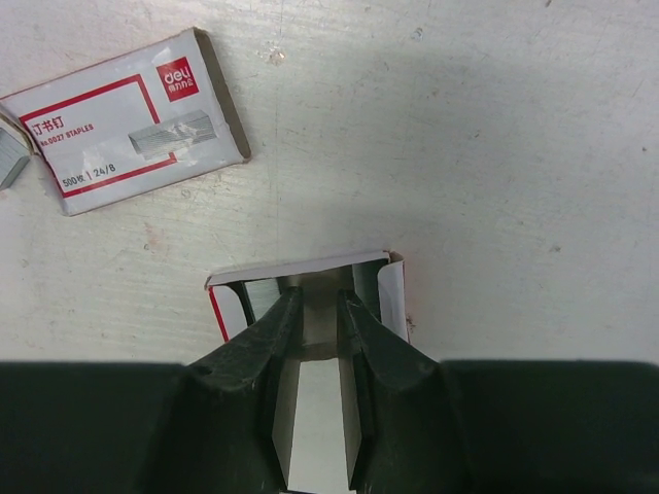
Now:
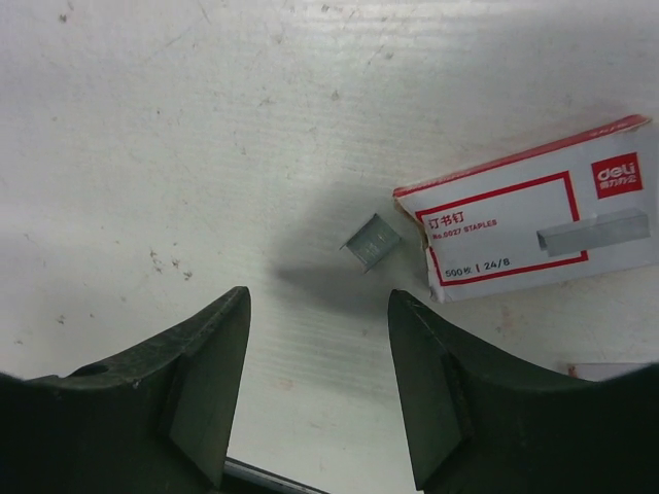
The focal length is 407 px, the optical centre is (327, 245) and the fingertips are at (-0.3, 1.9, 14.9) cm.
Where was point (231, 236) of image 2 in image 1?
out of view
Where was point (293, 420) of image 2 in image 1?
out of view
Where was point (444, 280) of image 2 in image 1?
[64, 191]
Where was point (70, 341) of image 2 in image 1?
out of view
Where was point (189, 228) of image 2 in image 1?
out of view
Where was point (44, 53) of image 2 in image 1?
out of view
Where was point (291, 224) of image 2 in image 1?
out of view
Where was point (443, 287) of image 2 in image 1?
[66, 199]
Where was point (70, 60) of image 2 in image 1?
out of view
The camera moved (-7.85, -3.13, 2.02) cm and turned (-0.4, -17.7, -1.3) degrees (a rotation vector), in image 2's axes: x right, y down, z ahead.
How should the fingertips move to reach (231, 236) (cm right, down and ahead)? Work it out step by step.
Same point in image 1: out of view, so can't triangulate
Depth by eye ≈ 16.3 cm
Right of the camera = (x − centre x) × depth / focal length = (231 − 327) × 16.3 / 407 = -3.8 cm
Down from the camera = (y − centre y) × depth / focal length = (236 − 245) × 16.3 / 407 = -0.4 cm
From the fingertips = (right, down, depth) − fingertips = (-3.8, -0.4, 16.3) − (-0.3, 1.9, 14.9) = (-3.5, -2.3, 1.4) cm
If I closed now, would that point be between the fingertips? no
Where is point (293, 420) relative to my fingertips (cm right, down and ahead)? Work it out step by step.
Same point in image 1: out of view, so can't triangulate
Depth by eye ≈ 19.4 cm
Right of the camera = (x − centre x) × depth / focal length = (293 − 327) × 19.4 / 407 = -1.6 cm
Down from the camera = (y − centre y) × depth / focal length = (420 − 245) × 19.4 / 407 = 8.3 cm
From the fingertips = (right, down, depth) − fingertips = (-1.6, 8.3, 19.4) − (-0.3, 1.9, 14.9) = (-1.3, 6.4, 4.5) cm
If I closed now, would that point be between the fingertips? no
